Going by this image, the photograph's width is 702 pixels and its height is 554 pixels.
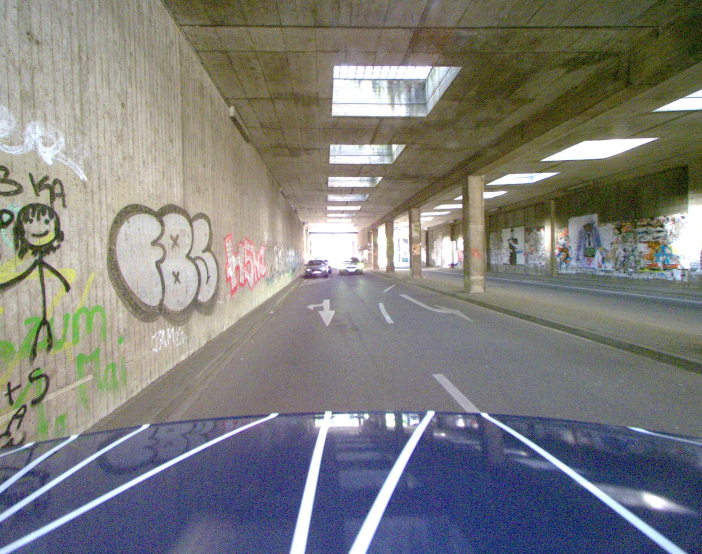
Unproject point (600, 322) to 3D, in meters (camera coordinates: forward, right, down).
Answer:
(6.92, 5.20, 0.94)

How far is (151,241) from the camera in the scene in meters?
3.51

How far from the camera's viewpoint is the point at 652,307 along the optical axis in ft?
30.8

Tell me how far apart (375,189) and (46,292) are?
541 inches

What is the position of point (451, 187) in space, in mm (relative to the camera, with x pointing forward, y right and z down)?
(12083, 3843, -3545)

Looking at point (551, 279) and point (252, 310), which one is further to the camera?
point (551, 279)

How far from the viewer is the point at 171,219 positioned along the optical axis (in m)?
3.95

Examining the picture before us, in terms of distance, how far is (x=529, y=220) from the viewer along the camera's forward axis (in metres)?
20.7

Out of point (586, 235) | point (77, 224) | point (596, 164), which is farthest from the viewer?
point (586, 235)

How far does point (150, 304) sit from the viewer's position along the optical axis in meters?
3.48

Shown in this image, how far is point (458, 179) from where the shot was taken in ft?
37.3

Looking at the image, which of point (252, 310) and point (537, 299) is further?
point (537, 299)

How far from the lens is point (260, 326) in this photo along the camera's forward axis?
7497 mm

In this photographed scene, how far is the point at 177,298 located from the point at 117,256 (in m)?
1.32

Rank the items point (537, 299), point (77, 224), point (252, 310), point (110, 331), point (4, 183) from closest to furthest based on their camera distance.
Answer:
point (4, 183), point (77, 224), point (110, 331), point (252, 310), point (537, 299)

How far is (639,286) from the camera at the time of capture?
45.1 feet

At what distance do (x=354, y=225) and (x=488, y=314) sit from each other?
25748mm

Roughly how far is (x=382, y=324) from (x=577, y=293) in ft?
31.4

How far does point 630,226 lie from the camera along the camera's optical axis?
1421 centimetres

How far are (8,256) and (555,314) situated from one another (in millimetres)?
9288

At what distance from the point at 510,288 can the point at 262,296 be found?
11.0m

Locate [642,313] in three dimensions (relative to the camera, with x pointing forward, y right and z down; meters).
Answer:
(8.43, 7.38, 0.90)

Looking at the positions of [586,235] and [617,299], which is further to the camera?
[586,235]
